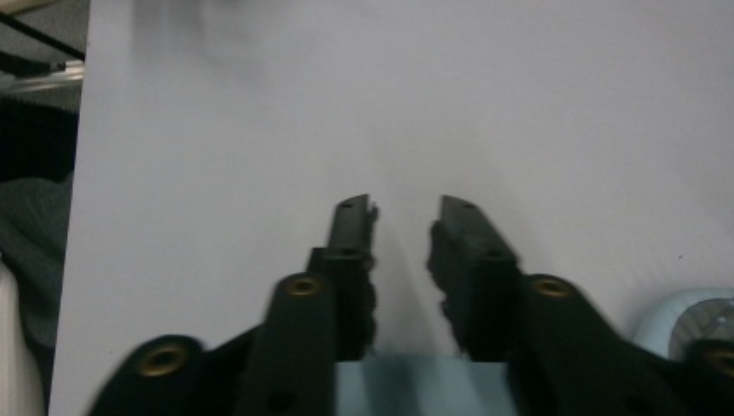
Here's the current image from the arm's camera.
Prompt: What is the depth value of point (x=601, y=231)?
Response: approx. 6.3 inches

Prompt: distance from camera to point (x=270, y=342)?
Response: approx. 2.4 inches

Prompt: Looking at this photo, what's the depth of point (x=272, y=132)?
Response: approx. 7.1 inches

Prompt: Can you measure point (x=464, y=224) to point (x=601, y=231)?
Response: approx. 4.2 inches

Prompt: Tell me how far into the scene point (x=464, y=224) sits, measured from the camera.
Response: approx. 3.5 inches

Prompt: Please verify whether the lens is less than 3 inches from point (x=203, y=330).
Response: no

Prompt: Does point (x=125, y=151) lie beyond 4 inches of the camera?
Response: yes

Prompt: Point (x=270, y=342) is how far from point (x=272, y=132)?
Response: approx. 5.4 inches

